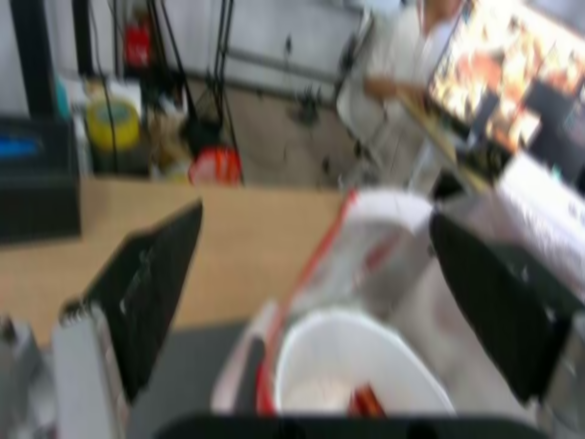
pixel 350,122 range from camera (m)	2.0
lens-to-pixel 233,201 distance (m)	0.6
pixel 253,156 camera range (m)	2.3
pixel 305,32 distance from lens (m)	2.9
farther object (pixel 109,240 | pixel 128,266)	pixel 109,240
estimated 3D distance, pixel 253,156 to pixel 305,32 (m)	1.2
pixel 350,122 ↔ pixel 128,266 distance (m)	2.0
